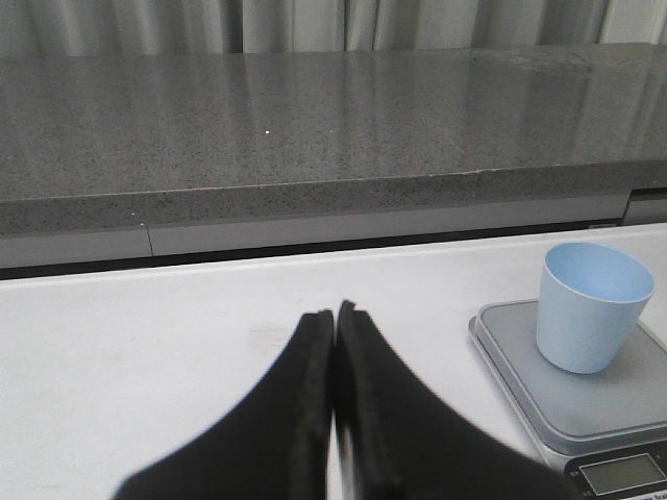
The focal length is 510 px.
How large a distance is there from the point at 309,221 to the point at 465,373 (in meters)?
0.240

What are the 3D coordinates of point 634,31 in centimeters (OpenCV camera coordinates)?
(68.6, -44.7, 117.8)

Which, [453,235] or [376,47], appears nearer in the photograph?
[453,235]

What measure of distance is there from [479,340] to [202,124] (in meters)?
0.462

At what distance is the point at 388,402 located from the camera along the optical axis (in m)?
0.078

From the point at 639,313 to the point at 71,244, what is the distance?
1.756ft

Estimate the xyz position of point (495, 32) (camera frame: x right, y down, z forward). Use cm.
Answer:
(36.7, -44.3, 117.4)

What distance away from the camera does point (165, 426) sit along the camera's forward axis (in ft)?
1.318

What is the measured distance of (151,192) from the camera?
0.533m

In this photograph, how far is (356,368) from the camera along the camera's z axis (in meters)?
0.091

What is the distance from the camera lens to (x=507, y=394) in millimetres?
416

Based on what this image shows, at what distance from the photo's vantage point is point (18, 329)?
0.491 metres

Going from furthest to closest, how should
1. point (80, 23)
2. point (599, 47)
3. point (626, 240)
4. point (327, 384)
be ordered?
point (599, 47) → point (80, 23) → point (626, 240) → point (327, 384)

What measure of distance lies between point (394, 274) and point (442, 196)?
0.107 metres

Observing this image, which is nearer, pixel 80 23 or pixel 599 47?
pixel 80 23

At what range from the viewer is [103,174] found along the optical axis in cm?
56.6

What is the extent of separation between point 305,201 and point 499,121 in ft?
1.072

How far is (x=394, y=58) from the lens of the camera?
1034 mm

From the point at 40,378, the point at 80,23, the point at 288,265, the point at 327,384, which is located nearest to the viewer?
the point at 327,384

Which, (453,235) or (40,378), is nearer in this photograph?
(40,378)

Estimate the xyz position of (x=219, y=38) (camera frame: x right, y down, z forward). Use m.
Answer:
(-0.233, -0.382, 1.039)

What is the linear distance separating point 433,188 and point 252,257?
0.737 feet

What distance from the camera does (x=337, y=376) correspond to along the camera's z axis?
0.110 m
